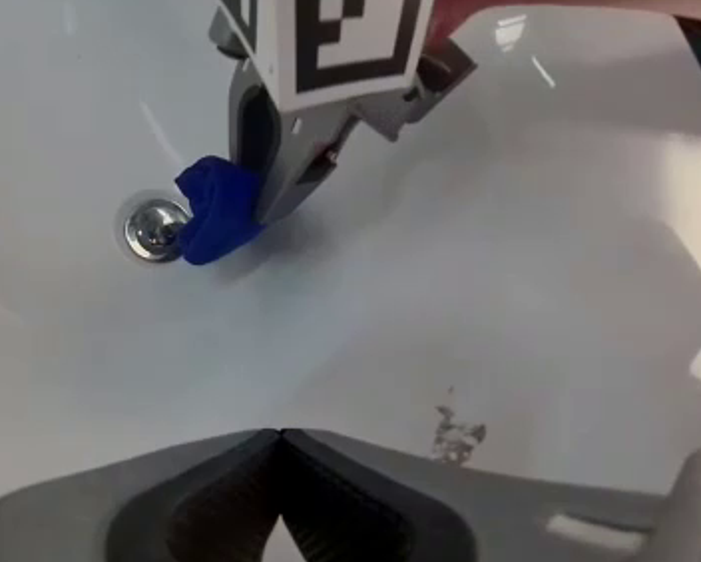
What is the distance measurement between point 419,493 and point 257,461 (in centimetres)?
5.0

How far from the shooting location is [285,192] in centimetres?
17.4

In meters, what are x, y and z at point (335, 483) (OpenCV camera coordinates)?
(-0.002, 0.054, 0.072)

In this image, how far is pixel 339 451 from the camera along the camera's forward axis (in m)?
0.084

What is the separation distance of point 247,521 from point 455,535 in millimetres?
64

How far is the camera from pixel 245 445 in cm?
8.4

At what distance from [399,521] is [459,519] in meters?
0.012

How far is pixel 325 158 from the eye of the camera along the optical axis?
155 mm

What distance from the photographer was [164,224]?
0.814ft

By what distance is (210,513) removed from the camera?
5.5 cm

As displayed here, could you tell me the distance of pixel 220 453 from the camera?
7.4 centimetres

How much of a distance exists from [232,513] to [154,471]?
0.025 meters

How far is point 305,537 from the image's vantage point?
3.39 inches

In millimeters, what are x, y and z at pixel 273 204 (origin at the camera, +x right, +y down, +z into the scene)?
(-48, -50, 186)

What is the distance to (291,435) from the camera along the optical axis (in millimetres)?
95

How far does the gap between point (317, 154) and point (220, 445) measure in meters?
0.140

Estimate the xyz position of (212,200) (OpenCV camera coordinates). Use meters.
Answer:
(-0.092, -0.056, 0.186)
